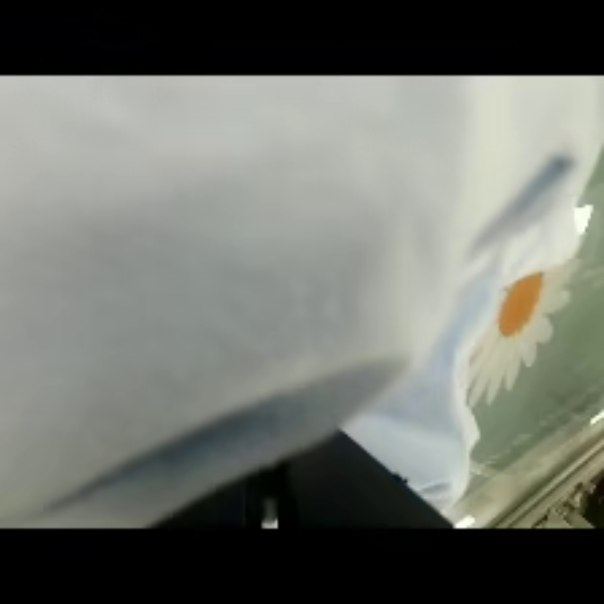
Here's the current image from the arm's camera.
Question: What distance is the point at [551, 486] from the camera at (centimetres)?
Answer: 50.0 cm

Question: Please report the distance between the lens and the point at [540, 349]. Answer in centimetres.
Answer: 38.0 cm

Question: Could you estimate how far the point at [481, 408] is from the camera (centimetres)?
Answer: 35.6 cm

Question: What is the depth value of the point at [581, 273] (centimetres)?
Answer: 37.4 cm

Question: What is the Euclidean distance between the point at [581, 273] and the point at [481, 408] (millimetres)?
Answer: 100 mm

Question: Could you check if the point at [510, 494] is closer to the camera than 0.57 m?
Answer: yep

